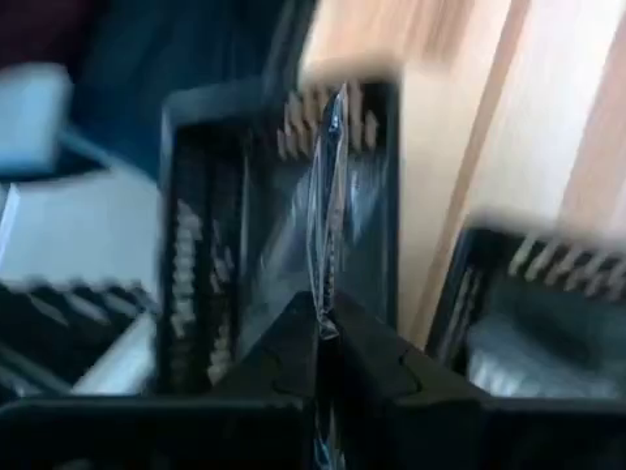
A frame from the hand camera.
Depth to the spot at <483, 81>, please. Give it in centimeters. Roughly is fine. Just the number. 20
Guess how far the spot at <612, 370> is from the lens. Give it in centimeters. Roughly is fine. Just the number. 17
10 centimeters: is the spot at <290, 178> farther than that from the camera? Yes.
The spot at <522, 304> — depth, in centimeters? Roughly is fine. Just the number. 18
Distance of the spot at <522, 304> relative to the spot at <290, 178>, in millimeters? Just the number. 116
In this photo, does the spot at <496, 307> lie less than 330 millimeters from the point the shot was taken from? Yes.
